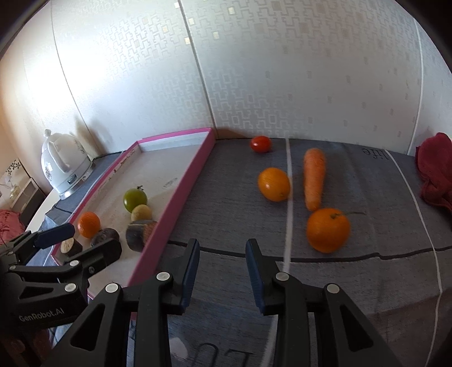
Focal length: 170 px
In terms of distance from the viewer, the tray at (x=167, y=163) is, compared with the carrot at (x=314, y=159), farther.
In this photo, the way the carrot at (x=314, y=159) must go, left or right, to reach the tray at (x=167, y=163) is left.
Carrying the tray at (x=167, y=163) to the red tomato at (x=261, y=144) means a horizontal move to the right in the frame.
